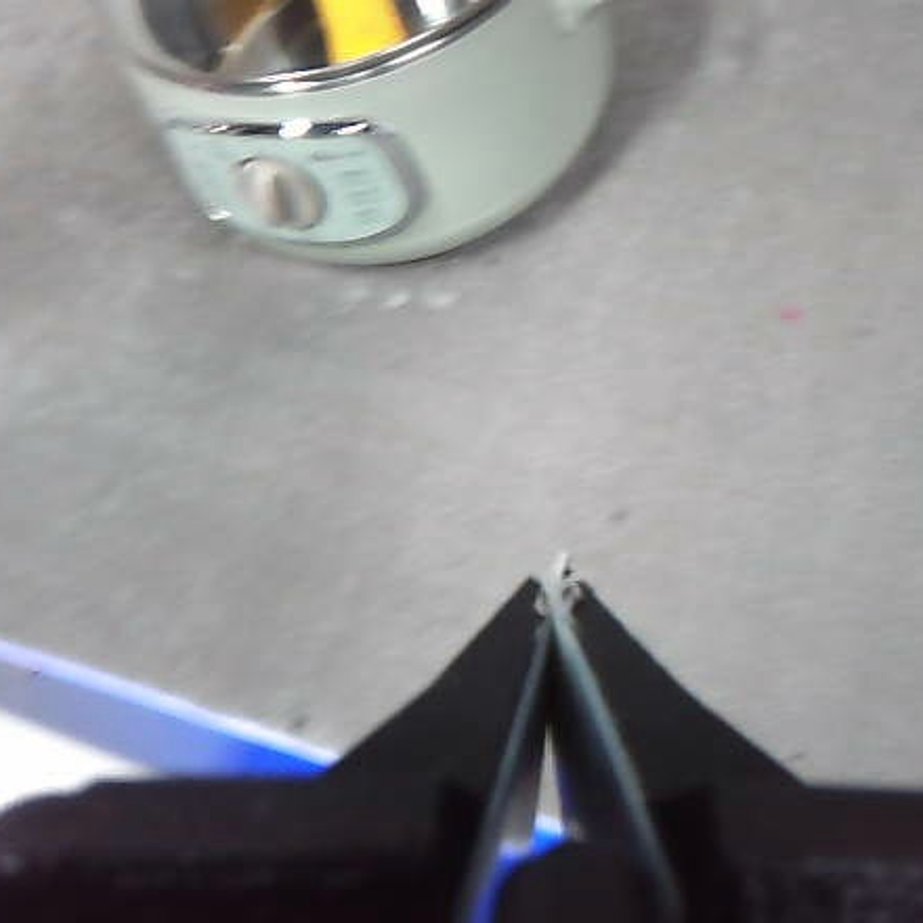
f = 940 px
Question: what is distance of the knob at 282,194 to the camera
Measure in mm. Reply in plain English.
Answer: Along the camera's viewing axis, the knob at 282,194 is 430 mm out.

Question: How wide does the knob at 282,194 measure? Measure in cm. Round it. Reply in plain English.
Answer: A gripper closing on the knob at 282,194 needs an opening of about 4 cm.

